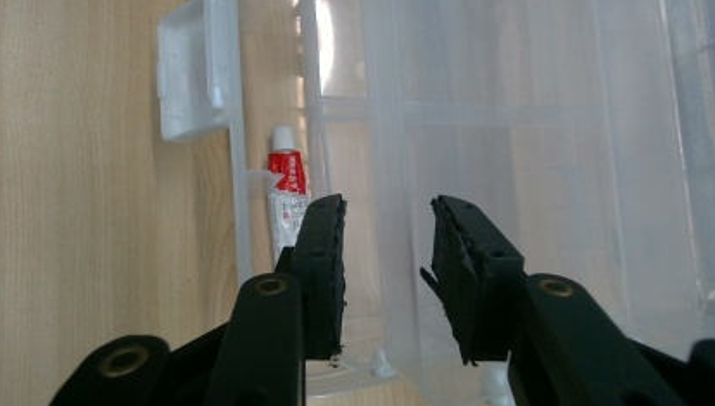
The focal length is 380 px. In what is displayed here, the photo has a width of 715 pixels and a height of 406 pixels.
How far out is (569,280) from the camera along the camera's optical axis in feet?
0.230

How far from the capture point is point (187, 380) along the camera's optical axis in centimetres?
6.1

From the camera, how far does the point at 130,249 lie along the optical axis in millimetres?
232

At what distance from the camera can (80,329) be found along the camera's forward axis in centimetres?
21.9

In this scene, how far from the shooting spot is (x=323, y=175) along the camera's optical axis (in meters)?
0.267

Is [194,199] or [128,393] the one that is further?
[194,199]

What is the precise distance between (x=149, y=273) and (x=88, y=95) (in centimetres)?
11.7

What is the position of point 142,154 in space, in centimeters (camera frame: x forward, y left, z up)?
(23.9, 13.7, 3.1)

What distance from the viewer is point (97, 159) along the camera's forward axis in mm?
230

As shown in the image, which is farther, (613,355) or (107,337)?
(107,337)

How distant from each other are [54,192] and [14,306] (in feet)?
0.218

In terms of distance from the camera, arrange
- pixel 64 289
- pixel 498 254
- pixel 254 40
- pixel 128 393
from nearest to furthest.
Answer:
pixel 128 393 < pixel 498 254 < pixel 64 289 < pixel 254 40

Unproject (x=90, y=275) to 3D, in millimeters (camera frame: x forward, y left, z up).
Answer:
(223, 160, -43)

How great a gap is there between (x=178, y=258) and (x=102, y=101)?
0.360 ft

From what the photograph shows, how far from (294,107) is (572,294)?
242mm

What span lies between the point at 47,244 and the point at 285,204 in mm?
139

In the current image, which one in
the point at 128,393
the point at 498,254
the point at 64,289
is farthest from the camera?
the point at 64,289

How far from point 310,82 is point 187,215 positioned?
0.128 m

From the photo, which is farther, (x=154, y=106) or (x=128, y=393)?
(x=154, y=106)

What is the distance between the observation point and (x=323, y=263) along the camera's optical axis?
7.5 cm

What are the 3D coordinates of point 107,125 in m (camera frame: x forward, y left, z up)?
(0.234, 0.157, 0.049)

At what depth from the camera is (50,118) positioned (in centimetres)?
22.4

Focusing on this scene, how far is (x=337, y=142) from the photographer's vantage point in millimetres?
273
